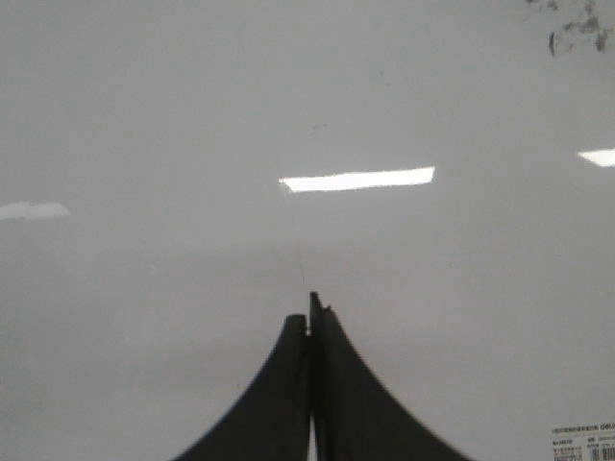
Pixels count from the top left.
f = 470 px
Prompt: Left of the end effector or right of it, where's the printed label @ x=583, y=441?
Response: right

Prompt: Is the whiteboard @ x=192, y=115 to the gripper's left or to its right?
Response: left

Prompt: In gripper-forward terms, how far away is the printed label @ x=583, y=441 from the tips? Answer in cm. Round it.
Response: 15

Prompt: How far ahead of the fingertips is the whiteboard @ x=192, y=115, measured along the gripper's pointing direction? Answer in cm. Round it.
Response: 23

Prompt: Gripper-frame vertical error to the printed label @ x=583, y=441? Answer in cm. Round it.
Response: down: 18

